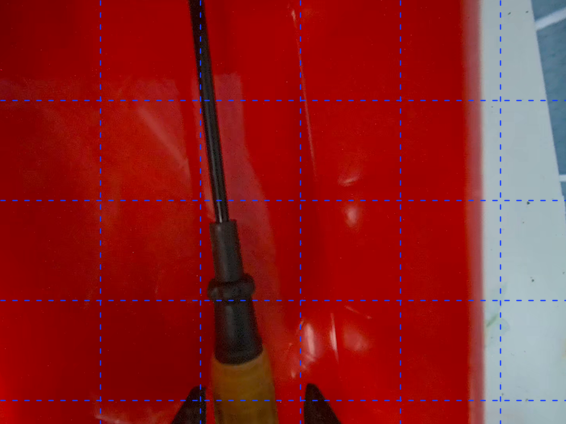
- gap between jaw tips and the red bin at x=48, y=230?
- 82 mm
